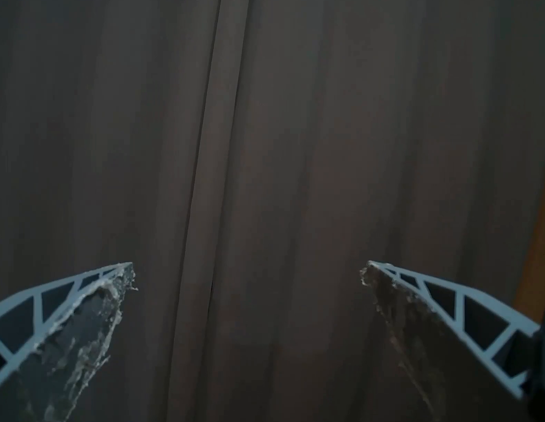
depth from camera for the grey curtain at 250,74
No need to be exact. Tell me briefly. Depth: 73 cm.
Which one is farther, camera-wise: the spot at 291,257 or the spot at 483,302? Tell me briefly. The spot at 291,257, it's more distant.
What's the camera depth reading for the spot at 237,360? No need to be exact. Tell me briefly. Its depth is about 86 cm.
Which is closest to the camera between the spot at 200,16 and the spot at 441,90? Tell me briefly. The spot at 200,16 is nearer.
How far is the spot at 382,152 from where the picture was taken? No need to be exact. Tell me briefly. Looks like 81 cm.
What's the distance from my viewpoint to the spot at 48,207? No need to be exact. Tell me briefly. Somewhere near 73 cm.
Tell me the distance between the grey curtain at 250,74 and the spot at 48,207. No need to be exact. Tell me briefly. It comes to 56 cm.
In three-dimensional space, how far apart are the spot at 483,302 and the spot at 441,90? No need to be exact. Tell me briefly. ~88 cm
